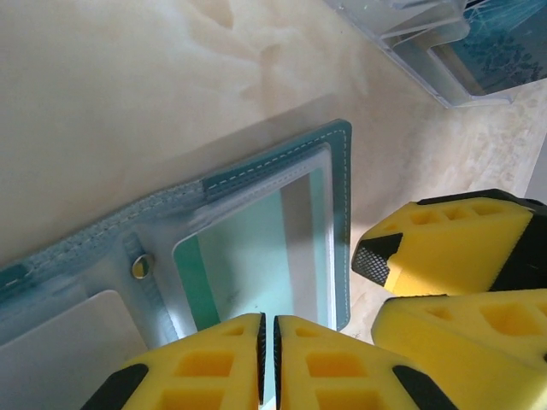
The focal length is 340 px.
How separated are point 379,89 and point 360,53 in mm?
22

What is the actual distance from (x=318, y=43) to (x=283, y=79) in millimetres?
19

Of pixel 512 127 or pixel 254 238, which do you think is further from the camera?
pixel 512 127

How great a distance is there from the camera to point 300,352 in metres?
0.069

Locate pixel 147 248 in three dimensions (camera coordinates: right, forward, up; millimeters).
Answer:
(-30, 84, -10)

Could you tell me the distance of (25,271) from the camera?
0.069 m

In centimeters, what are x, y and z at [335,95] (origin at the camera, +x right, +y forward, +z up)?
(2.5, 12.5, 4.2)

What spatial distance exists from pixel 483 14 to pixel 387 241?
0.084m

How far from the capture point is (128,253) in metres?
0.081

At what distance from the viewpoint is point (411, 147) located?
0.600ft

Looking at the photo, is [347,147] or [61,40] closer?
[61,40]

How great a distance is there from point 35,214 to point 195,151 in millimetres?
40

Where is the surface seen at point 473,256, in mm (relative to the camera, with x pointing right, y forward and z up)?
(78, 126, -19)

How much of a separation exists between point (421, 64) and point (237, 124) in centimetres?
10.1

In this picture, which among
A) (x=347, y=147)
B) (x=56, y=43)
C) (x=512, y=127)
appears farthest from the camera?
(x=512, y=127)

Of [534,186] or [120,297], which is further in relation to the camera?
[534,186]

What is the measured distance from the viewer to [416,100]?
171 mm

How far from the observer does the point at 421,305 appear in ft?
0.292

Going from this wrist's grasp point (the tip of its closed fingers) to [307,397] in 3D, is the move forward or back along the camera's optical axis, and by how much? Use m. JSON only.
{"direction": "back", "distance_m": 0.039}

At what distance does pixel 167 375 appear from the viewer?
0.061 m

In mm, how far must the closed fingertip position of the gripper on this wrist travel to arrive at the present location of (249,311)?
15

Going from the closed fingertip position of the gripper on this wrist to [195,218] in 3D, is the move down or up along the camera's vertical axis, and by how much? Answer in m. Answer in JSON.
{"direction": "up", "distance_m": 0.032}

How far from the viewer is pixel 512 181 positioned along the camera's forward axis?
39.7 centimetres

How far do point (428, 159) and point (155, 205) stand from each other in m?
0.176

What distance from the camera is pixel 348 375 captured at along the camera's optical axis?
0.233 ft

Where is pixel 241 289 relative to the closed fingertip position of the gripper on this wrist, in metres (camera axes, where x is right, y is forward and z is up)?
(-0.009, 0.008, 0.009)

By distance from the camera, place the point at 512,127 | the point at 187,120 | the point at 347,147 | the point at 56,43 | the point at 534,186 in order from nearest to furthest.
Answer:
1. the point at 56,43
2. the point at 187,120
3. the point at 347,147
4. the point at 512,127
5. the point at 534,186
